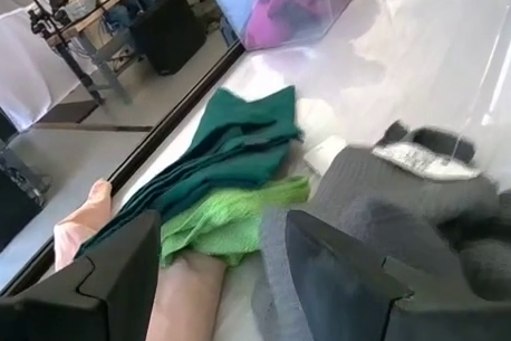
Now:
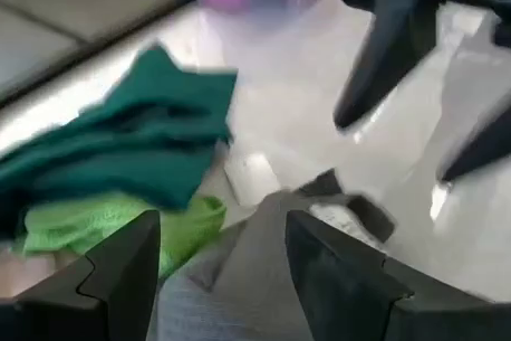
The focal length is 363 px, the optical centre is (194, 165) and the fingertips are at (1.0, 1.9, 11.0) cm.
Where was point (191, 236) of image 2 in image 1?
[278, 205]
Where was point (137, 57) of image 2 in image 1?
[208, 102]
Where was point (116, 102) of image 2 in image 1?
[199, 136]
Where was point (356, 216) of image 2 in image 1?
[423, 146]
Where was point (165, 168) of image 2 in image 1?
[247, 163]
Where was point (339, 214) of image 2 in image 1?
[403, 148]
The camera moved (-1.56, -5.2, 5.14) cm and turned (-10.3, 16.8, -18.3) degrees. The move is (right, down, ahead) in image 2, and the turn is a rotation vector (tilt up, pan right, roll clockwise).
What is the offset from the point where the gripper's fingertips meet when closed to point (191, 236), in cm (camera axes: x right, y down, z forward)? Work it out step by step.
In image 1: (278, 205)
Lens distortion: small
With the camera's turn undone = (278, 205) rotated by (10.3, -16.8, 18.3) degrees = (165, 147)
Shift in y = 147 - 236 = -89 px
Pixels from centre = 147 - 165 = -18 px
Depth = (focal length × move down - pixels from centre × move ahead) / shift = (363 × (-5.2) - (-18) × 5.14) / (-89) = (-1887.6 - (-92.52)) / (-89) = -1795.08 / (-89) = 20.2 cm
Right of the camera = (x - centre x) × depth / focal length = (191 - 194) × 20.2 / 363 = -0.2 cm
Down from the camera = (y - centre y) × depth / focal length = (236 - 165) × 20.2 / 363 = 4.0 cm
From the fingertips = (right, down, depth) - fingertips = (-0.2, 4.0, 20.2) - (1.0, 1.9, 11.0) = (-1.2, 2.1, 9.2) cm
Would the fingertips close on that exact spot? no
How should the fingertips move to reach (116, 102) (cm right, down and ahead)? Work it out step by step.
In image 1: (199, 136)
Lens distortion: small
With the camera's turn undone = (199, 136) rotated by (10.3, -16.8, 18.3) degrees = (111, 53)
Shift in y = 53 - 102 = -49 px
Pixels from centre = 53 - 165 = -112 px
Depth = (focal length × move down - pixels from centre × move ahead) / shift = (363 × (-5.2) - (-112) × 5.14) / (-49) = (-1887.6 - (-575.68)) / (-49) = -1311.92 / (-49) = 26.8 cm
Right of the camera = (x - centre x) × depth / focal length = (116 - 194) × 26.8 / 363 = -5.8 cm
Down from the camera = (y - centre y) × depth / focal length = (102 - 165) × 26.8 / 363 = -4.7 cm
From the fingertips = (right, down, depth) - fingertips = (-5.8, -4.7, 26.8) - (1.0, 1.9, 11.0) = (-6.8, -6.6, 15.8) cm
Would the fingertips close on that exact spot? no
